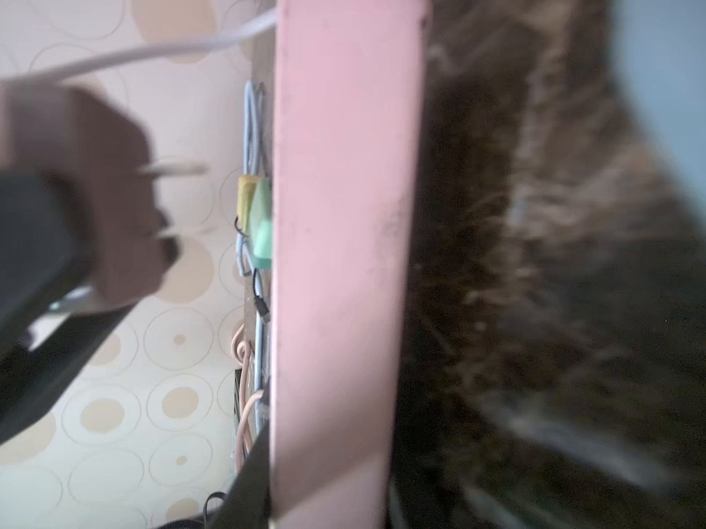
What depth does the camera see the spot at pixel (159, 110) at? 40.4 centimetres
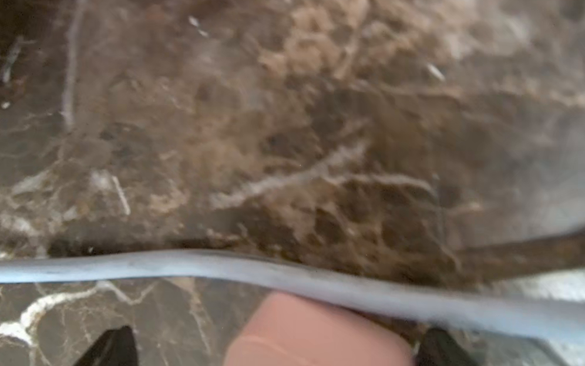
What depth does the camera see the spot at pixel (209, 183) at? 11.5 centimetres
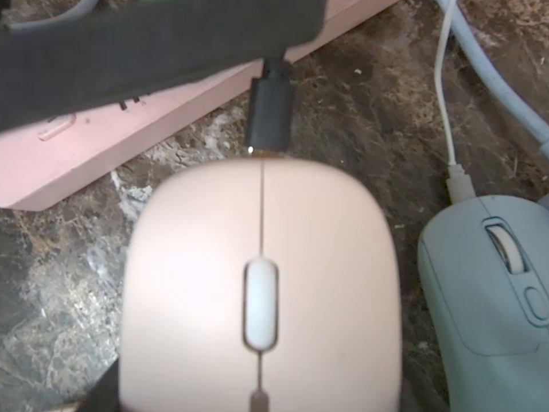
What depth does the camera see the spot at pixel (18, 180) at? 16.3 centimetres
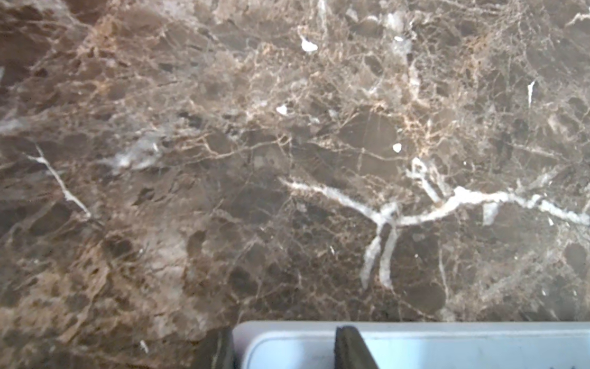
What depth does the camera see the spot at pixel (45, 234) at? 10.3 centimetres
